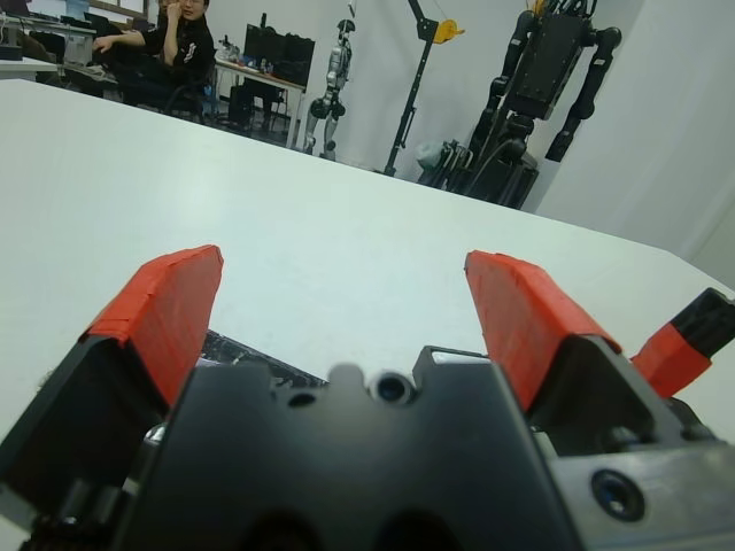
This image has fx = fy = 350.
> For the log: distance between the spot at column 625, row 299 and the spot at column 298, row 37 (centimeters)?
320.9 centimeters.
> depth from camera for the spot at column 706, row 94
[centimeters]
230.6 centimeters.
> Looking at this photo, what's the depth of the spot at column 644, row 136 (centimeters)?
247.1 centimeters.
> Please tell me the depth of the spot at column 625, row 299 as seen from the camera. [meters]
0.447 meters.
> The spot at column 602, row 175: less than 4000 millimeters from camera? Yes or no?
Yes.
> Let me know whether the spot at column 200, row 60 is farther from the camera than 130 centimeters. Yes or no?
Yes.
